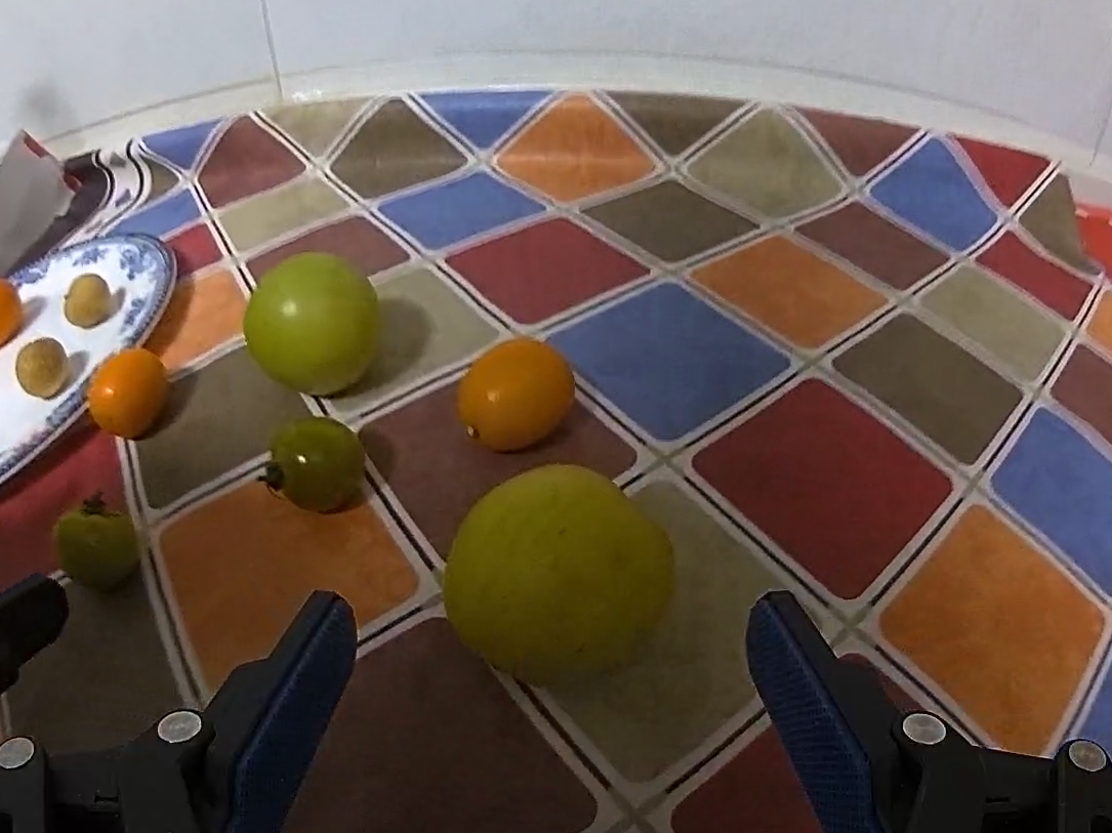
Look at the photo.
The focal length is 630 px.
In the image, is the large yellow-green fruit at (556,568) up or down from the plate at (21,438)?
A: down
B: up
A
Depth from the camera, the large yellow-green fruit at (556,568) as reference: is the plate at (21,438) closer or farther?
A: closer
B: farther
B
To bring the plate at (21,438) to the large yellow-green fruit at (556,568), should the robot move it toward the left or the right side of the image?
A: right
B: left
A
Is the large yellow-green fruit at (556,568) skinnier than 6.3 cm?
A: Yes
B: No
A
